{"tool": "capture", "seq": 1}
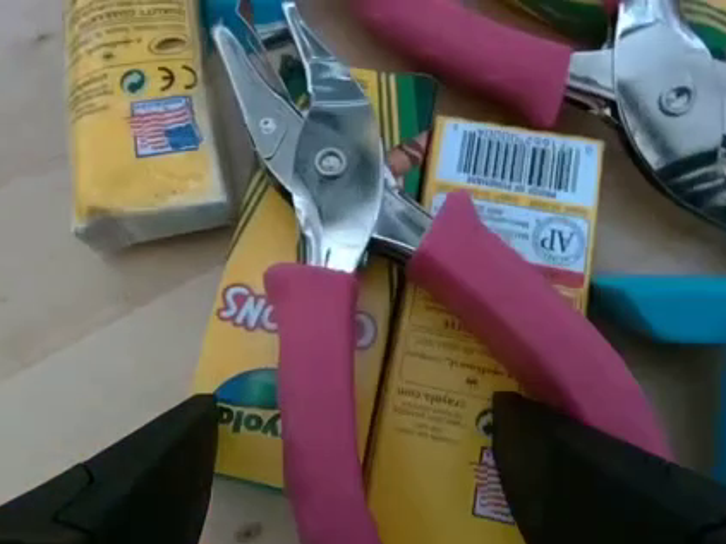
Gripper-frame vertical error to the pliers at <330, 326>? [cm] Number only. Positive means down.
-2.0

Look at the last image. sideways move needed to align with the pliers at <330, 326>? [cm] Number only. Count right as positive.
-0.5

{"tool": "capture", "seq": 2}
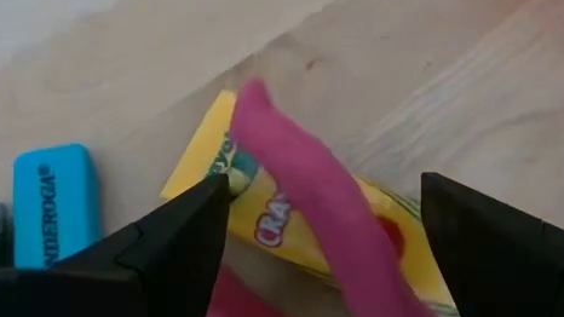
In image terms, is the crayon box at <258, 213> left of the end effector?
Yes

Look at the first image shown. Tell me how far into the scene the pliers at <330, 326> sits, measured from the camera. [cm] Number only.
9.7

